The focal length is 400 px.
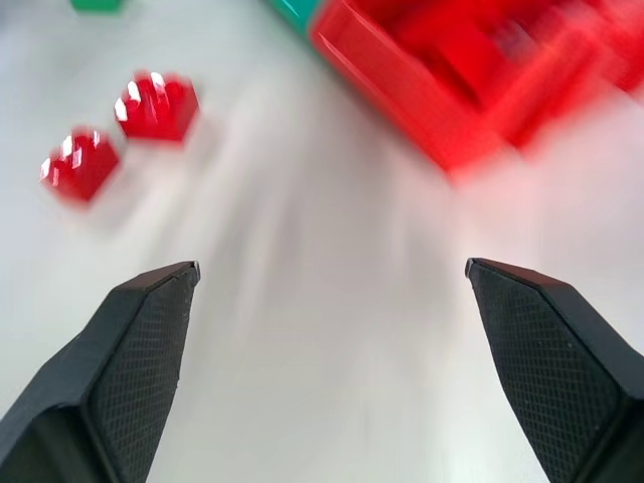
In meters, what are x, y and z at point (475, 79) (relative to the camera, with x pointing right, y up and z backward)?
(0.068, 0.068, -0.168)

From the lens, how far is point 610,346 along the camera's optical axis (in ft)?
0.202

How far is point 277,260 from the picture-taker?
0.606ft

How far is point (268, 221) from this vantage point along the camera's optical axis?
0.196 metres

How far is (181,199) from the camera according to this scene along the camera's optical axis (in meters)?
0.205

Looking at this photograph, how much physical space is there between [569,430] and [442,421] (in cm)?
8.2

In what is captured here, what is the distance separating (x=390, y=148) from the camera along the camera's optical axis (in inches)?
8.52

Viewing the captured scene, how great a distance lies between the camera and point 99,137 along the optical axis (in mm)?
189

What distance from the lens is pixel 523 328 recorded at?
7.8 cm

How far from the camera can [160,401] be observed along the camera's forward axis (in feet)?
0.248

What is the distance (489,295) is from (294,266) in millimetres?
103

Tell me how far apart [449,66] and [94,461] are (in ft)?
0.622

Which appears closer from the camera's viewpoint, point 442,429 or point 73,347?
point 73,347

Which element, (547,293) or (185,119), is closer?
(547,293)

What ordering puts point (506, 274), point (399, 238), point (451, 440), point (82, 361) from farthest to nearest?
point (399, 238)
point (451, 440)
point (506, 274)
point (82, 361)

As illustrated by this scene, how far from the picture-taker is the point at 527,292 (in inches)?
3.01

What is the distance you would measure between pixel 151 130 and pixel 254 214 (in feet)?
0.233

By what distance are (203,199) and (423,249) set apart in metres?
0.112

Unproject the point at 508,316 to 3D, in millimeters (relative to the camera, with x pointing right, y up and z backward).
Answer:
(41, -16, -84)

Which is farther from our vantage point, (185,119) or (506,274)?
(185,119)

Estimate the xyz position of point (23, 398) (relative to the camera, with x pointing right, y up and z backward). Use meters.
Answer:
(-0.042, -0.023, -0.056)

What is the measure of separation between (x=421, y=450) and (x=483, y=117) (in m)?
0.132

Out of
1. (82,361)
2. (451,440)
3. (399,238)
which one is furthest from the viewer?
(399,238)
